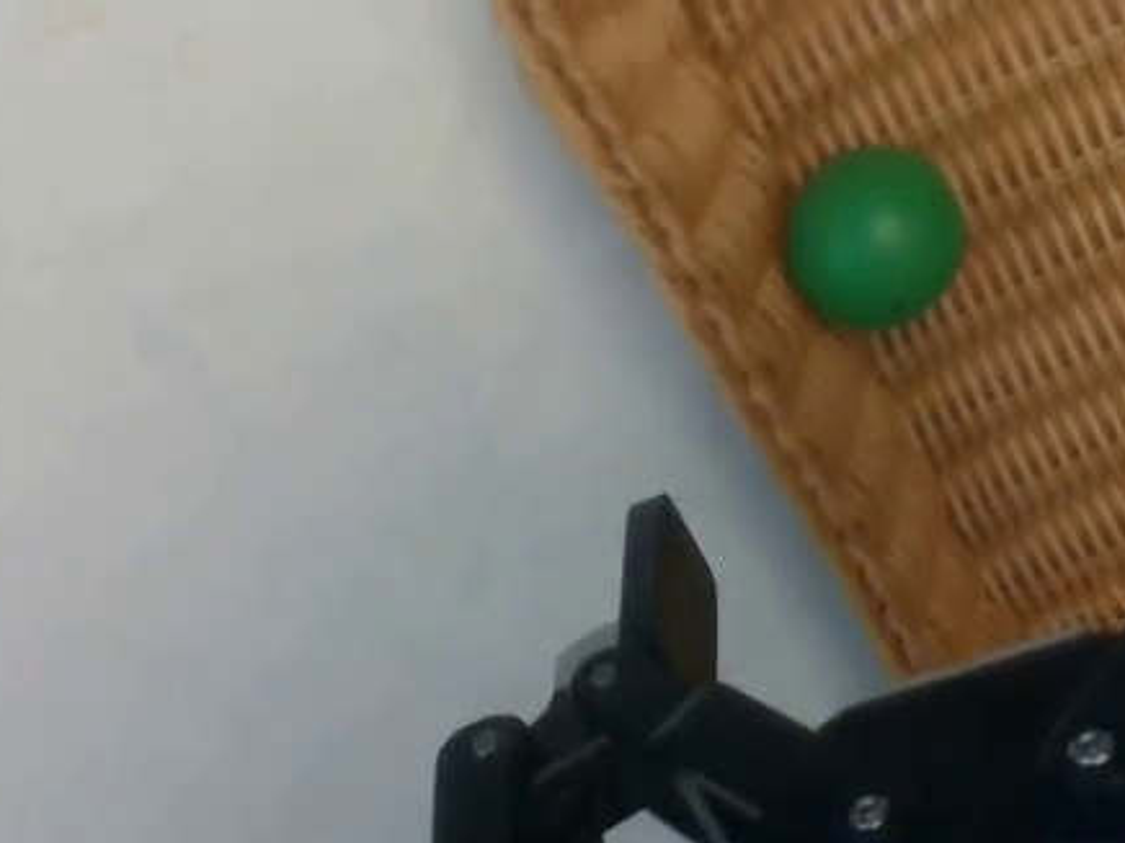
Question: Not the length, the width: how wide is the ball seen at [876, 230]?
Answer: 4.4 cm.

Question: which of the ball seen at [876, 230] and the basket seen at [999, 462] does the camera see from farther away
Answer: The basket.

